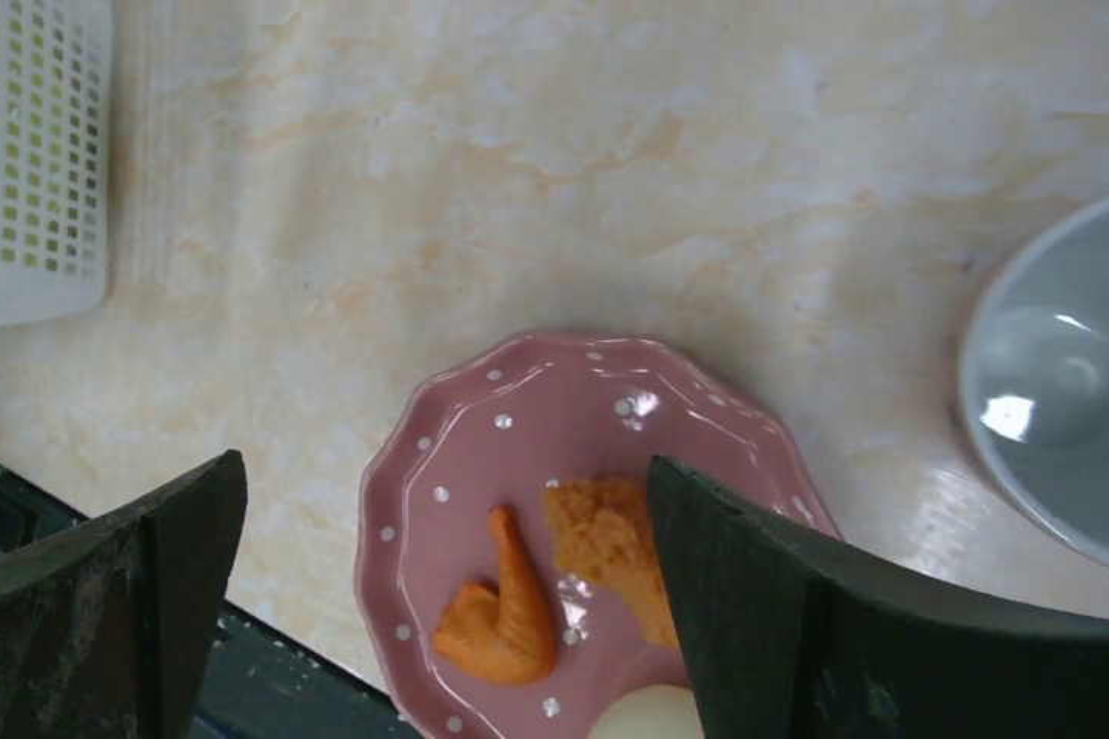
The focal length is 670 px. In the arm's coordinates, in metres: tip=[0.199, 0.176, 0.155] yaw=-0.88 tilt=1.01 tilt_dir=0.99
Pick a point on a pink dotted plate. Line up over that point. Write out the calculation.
Pink dotted plate: pixel (564, 407)
Going straight down, the gripper lands at: (590, 447)
Gap right in the picture ≈ -0.010 m
Gap up in the picture ≈ 0.016 m
Picture right, in the arm's axes = (cos(yaw), sin(yaw)) = (cos(-0.88), sin(-0.88)) = (0.637, -0.771)
Picture up, in the arm's axes = (-sin(yaw), cos(yaw)) = (0.771, 0.637)
Move = gap right × picture right + gap up × picture up = -0.010 × (0.637, -0.771) + 0.016 × (0.771, 0.637) = (0.006, 0.018) m
Target = tip + move = (0.199, 0.176) + (0.006, 0.018) = (0.205, 0.194) m
Distance to move = √(0.006² + 0.018²) = 0.019 m
Lined up before the move (within 0.02 m)? 0.019 < 0.02, so yes
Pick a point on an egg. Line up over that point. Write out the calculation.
Egg: pixel (655, 712)
Going straight down, the gripper lands at: (590, 447)
Gap right in the picture ≈ 0.028 m
Gap up in the picture ≈ -0.090 m
Picture right, in the arm's axes = (cos(yaw), sin(yaw)) = (cos(-0.88), sin(-0.88)) = (0.637, -0.771)
Picture up, in the arm's axes = (-sin(yaw), cos(yaw)) = (0.771, 0.637)
Move = gap right × picture right + gap up × picture up = 0.028 × (0.637, -0.771) + (-0.090) × (0.771, 0.637) = (-0.052, -0.079) m
Target = tip + move = (0.199, 0.176) + (-0.052, -0.079) = (0.147, 0.097) m
Distance to move = √((-0.052)² + (-0.079)²) = 0.095 m
Lined up before the move (within 0.02 m)? 0.095 ≥ 0.02, so no
